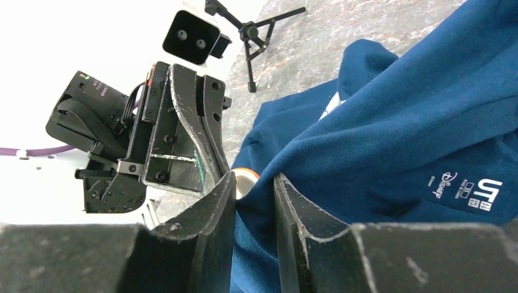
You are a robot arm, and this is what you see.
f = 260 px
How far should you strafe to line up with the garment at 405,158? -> 10.3 cm right
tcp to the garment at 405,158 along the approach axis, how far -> 2.7 cm
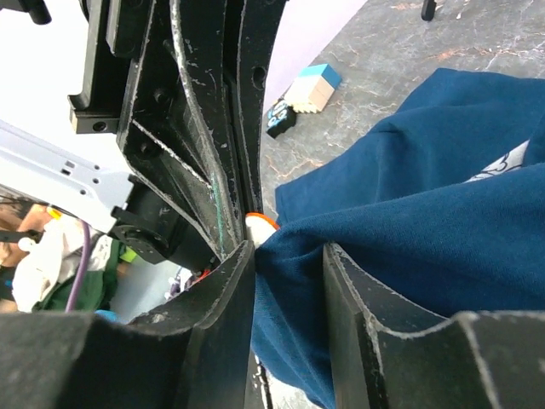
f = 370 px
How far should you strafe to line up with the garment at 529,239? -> 10.0 cm right
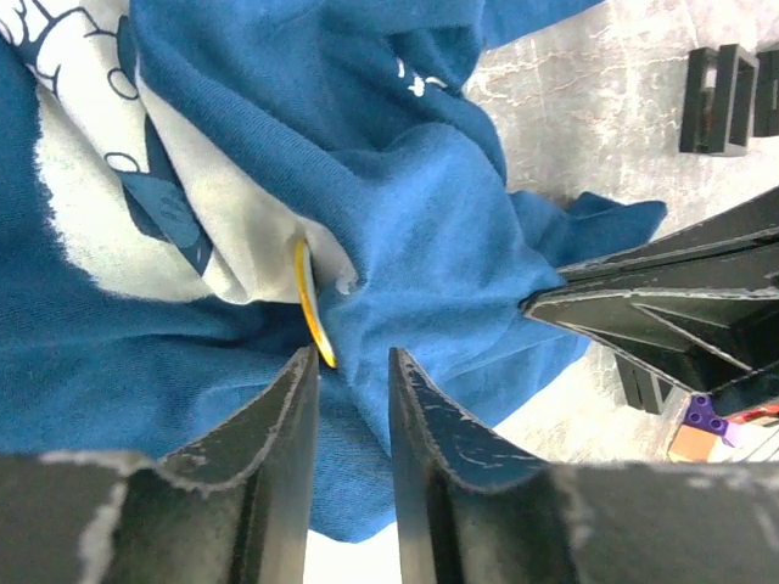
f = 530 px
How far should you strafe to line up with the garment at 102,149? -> 6.3 cm left
